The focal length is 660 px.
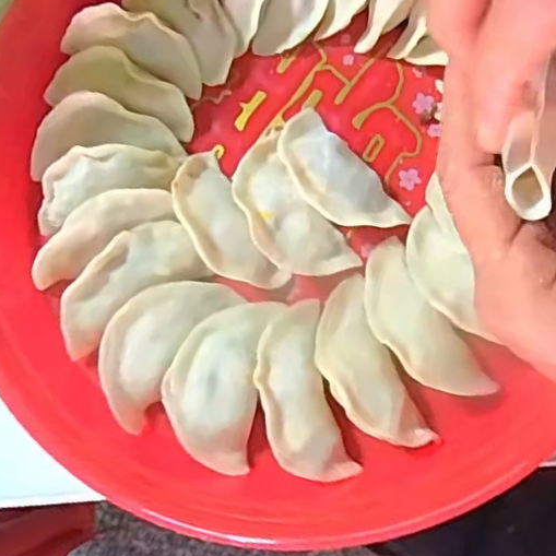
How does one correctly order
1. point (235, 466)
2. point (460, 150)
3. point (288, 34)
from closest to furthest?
point (460, 150) < point (235, 466) < point (288, 34)

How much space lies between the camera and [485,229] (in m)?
0.184

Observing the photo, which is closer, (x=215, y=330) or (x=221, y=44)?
(x=215, y=330)

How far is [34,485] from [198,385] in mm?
91

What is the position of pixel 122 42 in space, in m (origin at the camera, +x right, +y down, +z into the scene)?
(-0.076, -0.116, 0.320)

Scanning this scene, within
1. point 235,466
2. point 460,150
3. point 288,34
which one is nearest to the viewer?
point 460,150

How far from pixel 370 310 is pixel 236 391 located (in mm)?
65

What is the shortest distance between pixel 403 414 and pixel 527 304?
0.112 meters

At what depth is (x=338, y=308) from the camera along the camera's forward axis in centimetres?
29.2

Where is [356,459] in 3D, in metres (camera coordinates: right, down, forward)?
(0.034, 0.074, 0.290)

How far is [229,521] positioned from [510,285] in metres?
0.151

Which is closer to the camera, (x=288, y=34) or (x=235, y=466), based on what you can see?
(x=235, y=466)

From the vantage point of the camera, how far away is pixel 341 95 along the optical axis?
323 millimetres

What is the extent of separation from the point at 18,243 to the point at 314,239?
0.472 feet

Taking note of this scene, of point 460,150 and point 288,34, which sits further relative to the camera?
point 288,34

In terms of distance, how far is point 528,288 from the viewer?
0.179 m

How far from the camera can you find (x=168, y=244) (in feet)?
1.004

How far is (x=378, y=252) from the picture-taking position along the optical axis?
0.969ft

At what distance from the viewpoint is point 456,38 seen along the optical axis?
158 millimetres

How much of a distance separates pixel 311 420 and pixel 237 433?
0.032 metres

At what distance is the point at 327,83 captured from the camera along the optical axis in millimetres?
325

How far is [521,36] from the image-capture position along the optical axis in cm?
14.2

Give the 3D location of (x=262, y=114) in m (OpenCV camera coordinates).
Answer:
(-0.008, -0.083, 0.329)
